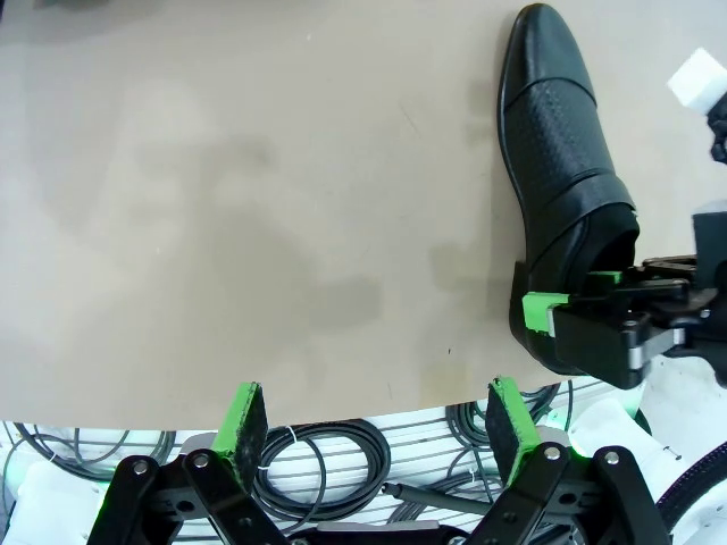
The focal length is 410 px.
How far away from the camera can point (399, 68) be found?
252mm

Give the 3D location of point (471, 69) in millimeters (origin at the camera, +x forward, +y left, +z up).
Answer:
(263, -79, 149)

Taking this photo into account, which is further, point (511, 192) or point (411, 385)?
point (411, 385)

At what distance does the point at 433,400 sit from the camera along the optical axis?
0.326 m

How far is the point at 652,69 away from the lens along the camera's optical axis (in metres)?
0.297

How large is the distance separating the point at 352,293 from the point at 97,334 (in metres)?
0.189

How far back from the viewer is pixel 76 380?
0.253 m

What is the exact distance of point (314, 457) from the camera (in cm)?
47.8

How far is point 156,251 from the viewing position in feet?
0.810

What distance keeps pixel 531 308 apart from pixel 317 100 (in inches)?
7.40

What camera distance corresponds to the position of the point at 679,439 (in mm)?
1308

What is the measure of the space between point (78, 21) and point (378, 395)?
1.180ft

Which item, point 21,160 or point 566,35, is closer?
point 21,160

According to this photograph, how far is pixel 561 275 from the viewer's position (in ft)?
0.768

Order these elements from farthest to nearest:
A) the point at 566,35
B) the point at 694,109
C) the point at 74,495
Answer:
the point at 74,495 > the point at 694,109 > the point at 566,35

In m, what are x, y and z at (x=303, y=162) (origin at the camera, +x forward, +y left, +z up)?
(0.255, 0.038, 0.073)

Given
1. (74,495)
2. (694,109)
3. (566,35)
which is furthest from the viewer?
(74,495)

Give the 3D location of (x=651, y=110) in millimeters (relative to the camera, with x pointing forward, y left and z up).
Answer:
(307, -283, 163)

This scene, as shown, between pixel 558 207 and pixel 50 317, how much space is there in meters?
0.355

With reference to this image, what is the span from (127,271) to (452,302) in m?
0.235

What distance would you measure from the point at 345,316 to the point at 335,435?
25.2 centimetres

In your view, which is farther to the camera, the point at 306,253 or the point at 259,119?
the point at 306,253

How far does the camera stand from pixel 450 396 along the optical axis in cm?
32.8
